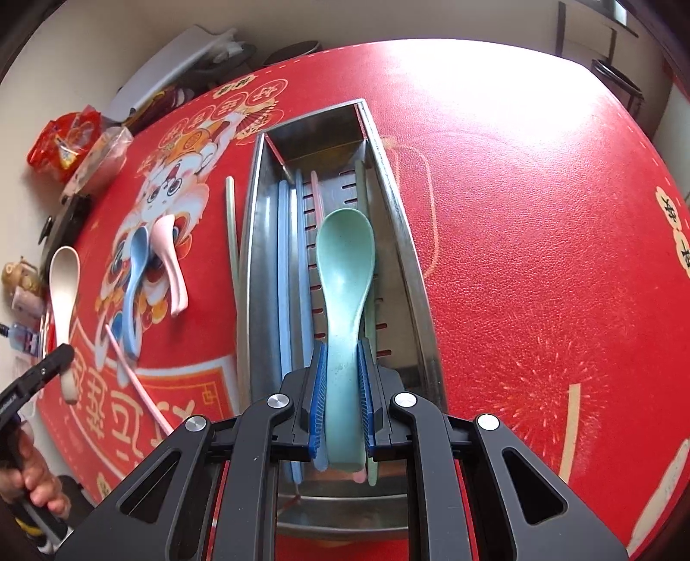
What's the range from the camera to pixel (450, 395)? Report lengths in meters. Pixel (450, 395) sits about 0.128m away.
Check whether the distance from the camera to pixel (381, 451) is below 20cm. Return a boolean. true
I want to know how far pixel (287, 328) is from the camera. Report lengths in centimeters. Pixel (287, 328) sits about 16.4cm away.
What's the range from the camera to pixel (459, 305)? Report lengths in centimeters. It's about 14.5cm away.
